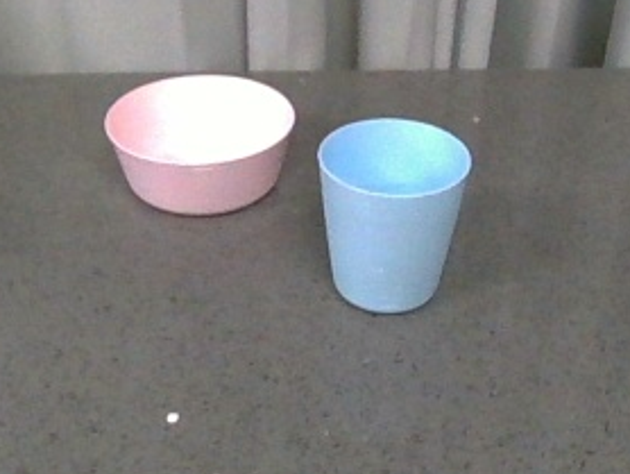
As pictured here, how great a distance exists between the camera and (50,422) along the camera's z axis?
0.41 m

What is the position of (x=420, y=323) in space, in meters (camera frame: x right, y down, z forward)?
(0.055, 0.045, 0.477)

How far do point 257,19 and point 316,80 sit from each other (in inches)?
2.64

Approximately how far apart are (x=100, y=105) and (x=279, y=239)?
8.81 inches

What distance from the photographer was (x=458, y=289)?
0.50 metres

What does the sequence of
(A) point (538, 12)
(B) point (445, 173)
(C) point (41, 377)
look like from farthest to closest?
(A) point (538, 12)
(B) point (445, 173)
(C) point (41, 377)

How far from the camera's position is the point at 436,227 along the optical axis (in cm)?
44.8

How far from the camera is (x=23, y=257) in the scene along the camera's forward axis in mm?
518

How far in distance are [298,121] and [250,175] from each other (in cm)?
13.4

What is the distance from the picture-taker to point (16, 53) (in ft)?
2.44

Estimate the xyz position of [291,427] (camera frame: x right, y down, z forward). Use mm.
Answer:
(-11, 87, 414)

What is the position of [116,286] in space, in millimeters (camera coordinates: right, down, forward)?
(-110, 27, 495)

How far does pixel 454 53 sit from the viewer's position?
0.74 m

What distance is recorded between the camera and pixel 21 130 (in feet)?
2.11

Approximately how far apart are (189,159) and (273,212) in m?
0.09

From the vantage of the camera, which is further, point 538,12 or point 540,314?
point 538,12

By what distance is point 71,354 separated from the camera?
449 millimetres

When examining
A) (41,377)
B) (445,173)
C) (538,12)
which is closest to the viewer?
(41,377)

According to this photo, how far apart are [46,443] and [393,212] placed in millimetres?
192

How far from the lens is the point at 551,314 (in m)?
0.48

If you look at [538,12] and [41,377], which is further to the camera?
[538,12]

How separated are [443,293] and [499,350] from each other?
2.02 inches
